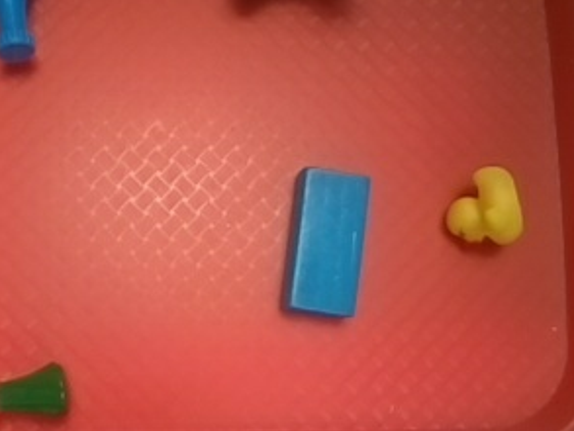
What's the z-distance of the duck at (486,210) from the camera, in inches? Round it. Roughly 12 inches
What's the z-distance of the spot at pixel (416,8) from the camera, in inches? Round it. Roughly 14 inches
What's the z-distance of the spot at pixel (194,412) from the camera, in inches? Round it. Roughly 11 inches
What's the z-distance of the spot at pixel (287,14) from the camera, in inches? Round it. Roughly 13 inches
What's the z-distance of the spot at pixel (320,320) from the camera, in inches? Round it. Roughly 12 inches
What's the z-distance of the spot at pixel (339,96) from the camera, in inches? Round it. Roughly 13 inches
